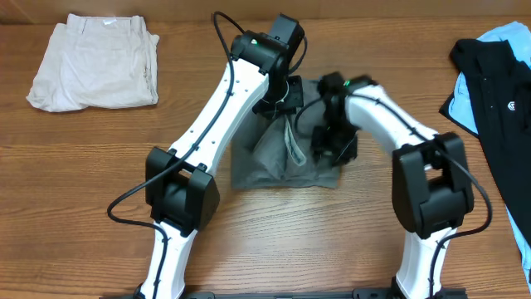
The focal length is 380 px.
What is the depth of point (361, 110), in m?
0.63
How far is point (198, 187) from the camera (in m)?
0.48
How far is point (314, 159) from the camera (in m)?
0.84
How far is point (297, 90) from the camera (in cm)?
73.0
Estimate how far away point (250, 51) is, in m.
0.56
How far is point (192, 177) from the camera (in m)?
0.48
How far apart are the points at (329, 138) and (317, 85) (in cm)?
11.4
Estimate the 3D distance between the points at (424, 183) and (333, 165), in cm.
38.7
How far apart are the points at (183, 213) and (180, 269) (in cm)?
16.3
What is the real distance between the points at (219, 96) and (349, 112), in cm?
25.0
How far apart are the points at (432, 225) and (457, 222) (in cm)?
4.2
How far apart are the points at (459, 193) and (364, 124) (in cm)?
18.6
